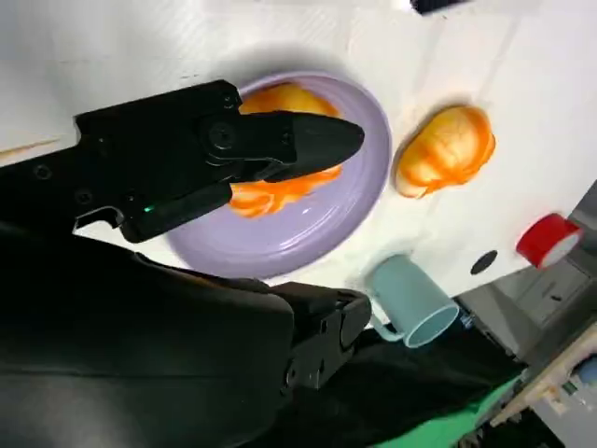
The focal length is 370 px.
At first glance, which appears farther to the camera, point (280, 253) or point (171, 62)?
point (280, 253)

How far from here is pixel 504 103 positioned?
1.218 feet

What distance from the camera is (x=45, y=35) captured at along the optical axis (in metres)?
0.185

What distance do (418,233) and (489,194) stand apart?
110 millimetres

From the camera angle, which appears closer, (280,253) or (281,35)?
(281,35)

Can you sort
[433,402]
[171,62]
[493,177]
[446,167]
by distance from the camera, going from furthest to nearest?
[433,402] > [493,177] > [446,167] > [171,62]

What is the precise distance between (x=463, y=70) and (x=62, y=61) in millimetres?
303

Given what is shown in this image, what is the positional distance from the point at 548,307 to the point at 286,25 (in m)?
1.601

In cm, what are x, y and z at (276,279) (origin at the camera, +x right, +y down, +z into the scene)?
(-2.2, 5.2, 36.8)

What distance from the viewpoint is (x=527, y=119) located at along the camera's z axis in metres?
0.405

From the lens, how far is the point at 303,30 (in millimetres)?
239

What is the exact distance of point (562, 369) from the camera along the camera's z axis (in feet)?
4.120

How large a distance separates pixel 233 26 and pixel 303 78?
52 millimetres

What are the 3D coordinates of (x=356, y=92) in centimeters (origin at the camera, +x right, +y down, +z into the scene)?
(4.2, -9.8, 26.4)

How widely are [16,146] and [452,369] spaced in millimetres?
940

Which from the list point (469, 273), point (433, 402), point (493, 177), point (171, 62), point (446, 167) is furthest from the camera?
point (433, 402)

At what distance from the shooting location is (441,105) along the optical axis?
33.6 centimetres

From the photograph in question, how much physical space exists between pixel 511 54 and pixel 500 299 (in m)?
1.527

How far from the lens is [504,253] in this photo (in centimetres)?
62.6

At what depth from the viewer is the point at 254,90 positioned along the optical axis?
8.83 inches

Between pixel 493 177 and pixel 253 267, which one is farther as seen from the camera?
pixel 493 177

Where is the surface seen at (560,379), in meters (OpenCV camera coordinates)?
(0.958, 0.558, 1.326)

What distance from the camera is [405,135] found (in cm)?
34.2
